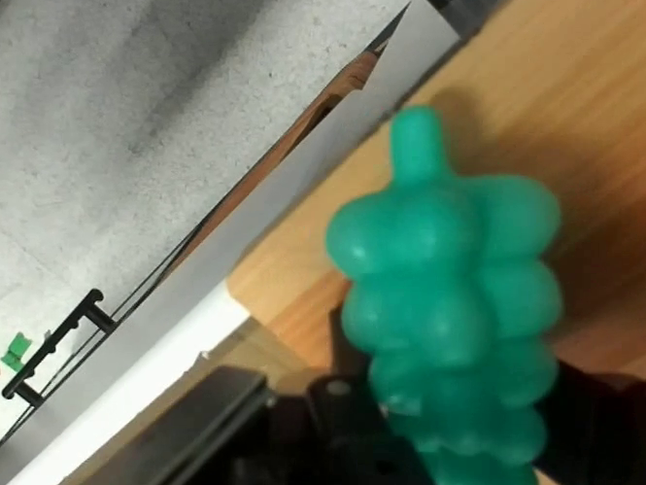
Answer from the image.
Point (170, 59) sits 31.9 inches from the camera.
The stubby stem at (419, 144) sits 5.4 inches from the camera.
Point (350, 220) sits 5.4 inches from the camera.
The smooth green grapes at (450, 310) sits 5.0 inches from the camera.
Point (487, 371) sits 5.2 inches from the camera.
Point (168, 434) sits 4.7 inches from the camera.
